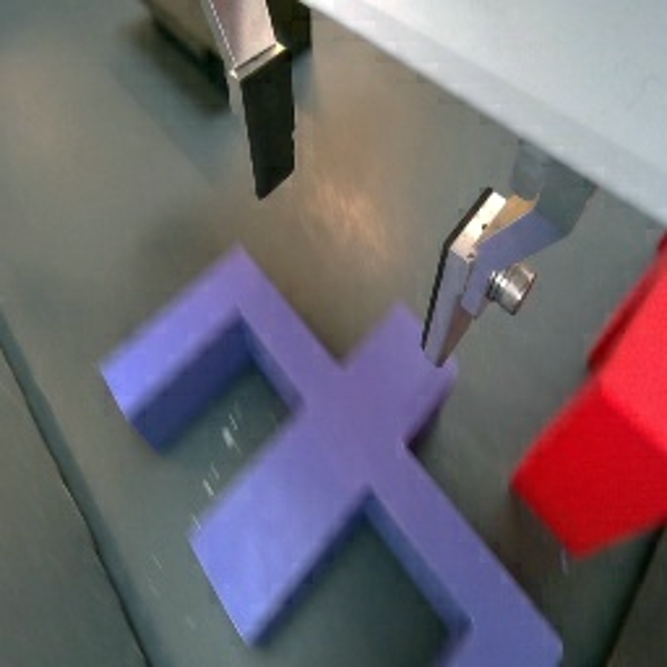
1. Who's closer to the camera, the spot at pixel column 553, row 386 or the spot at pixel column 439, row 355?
The spot at pixel column 439, row 355.
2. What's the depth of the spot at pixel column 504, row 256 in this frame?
0.10 metres.
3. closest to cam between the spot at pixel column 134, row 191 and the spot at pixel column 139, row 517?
The spot at pixel column 139, row 517.
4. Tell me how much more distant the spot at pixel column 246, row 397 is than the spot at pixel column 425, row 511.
0.05 metres.
